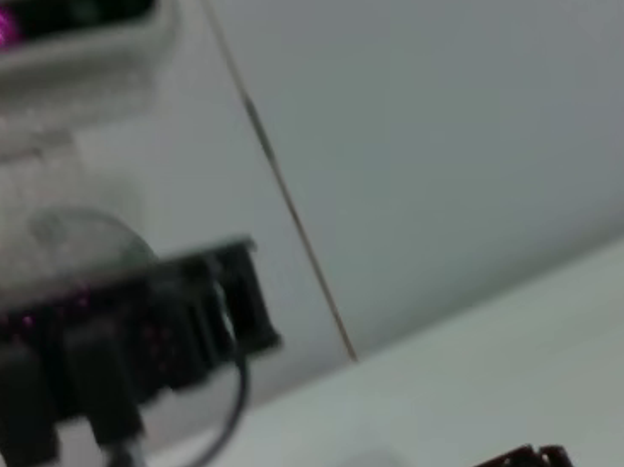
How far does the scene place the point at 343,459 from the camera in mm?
623

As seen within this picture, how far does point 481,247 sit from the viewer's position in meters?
0.77

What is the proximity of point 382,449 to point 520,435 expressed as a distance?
0.09m

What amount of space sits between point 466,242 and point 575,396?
196mm

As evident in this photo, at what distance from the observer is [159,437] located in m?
0.72

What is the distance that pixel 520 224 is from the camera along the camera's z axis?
0.77 metres

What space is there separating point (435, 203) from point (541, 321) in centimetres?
12.2

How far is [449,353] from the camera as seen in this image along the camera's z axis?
2.282ft

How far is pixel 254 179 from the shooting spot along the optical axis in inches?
28.04

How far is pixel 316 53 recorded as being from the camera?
69.5 centimetres

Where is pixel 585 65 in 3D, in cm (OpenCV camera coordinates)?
(19.7, -12.1, 73.8)

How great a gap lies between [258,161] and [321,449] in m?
0.20

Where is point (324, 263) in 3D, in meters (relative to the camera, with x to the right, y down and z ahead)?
(0.009, 0.021, 0.741)

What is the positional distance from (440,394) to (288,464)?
10.5 cm

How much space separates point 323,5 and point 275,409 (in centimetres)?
27.2

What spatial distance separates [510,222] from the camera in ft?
2.53

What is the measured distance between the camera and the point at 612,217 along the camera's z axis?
78.6cm

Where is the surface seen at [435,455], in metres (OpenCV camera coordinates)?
(0.072, 0.130, 0.592)
